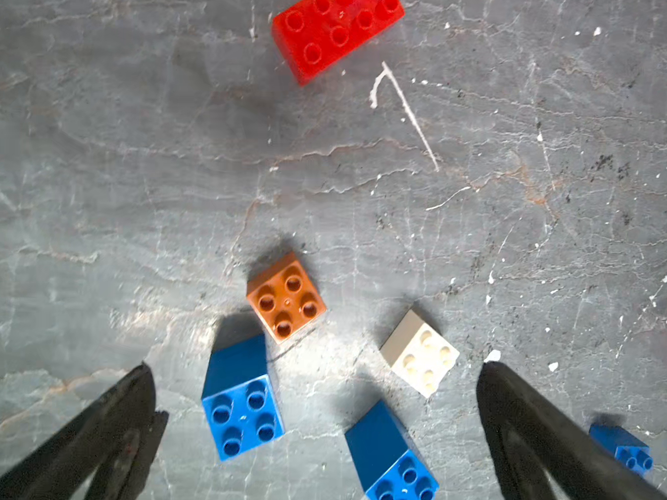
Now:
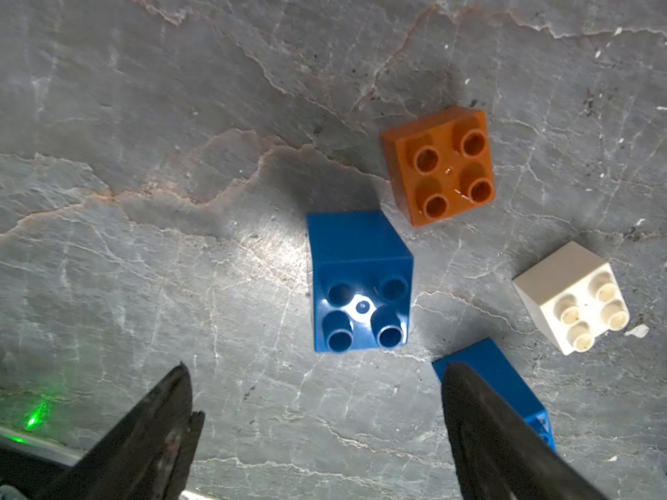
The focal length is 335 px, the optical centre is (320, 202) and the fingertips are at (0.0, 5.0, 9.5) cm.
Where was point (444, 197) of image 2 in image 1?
[286, 322]
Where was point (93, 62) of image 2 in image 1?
[39, 302]
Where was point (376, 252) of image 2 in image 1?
[245, 377]
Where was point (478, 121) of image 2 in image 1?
[295, 268]
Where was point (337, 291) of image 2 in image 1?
[219, 415]
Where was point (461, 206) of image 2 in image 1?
[301, 323]
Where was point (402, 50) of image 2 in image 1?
[244, 230]
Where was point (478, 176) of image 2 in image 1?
[305, 301]
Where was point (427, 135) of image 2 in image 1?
[264, 286]
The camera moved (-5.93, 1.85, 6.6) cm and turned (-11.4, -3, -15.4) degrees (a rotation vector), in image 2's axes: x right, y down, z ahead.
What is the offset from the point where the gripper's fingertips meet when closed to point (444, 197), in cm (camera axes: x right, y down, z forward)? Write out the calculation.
Match in image 1: (286, 322)
Lens distortion: small
Without the rotation = (286, 322) rotated by (11.4, 3, 15.4) degrees = (284, 241)
Shift in x = 284 - 444 = -160 px
Pixels from centre = 284 - 320 = -36 px
Depth = (focal length * move right - pixels from centre * move ahead) / shift = (335 * (-5.93) - (-36) * 6.6) / (-160) = (-1986.55 - (-237.6)) / (-160) = -1748.95 / (-160) = 10.9 cm
Right of the camera = (x - centre x) * depth / focal length = (444 - 320) * 10.9 / 335 = 4.0 cm
Down from the camera = (y - centre y) * depth / focal length = (197 - 202) * 10.9 / 335 = -0.2 cm
Offset = (right, down, depth) - fingertips = (4.0, -0.2, 10.9) - (0.0, 5.0, 9.5) = (4.0, -5.2, 1.4) cm
Between the fingers? no
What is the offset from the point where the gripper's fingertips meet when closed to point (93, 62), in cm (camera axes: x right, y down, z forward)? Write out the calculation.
Match in image 1: (39, 302)
Lens distortion: small, but non-square pixels can throw off triangulation
Depth by eye ~ 11.2 cm
Right of the camera ~ -7.6 cm
Down from the camera ~ -4.4 cm
Offset = (right, down, depth) - fingertips = (-7.6, -4.4, 11.2) - (0.0, 5.0, 9.5) = (-7.6, -9.4, 1.7) cm
Between the fingers? no
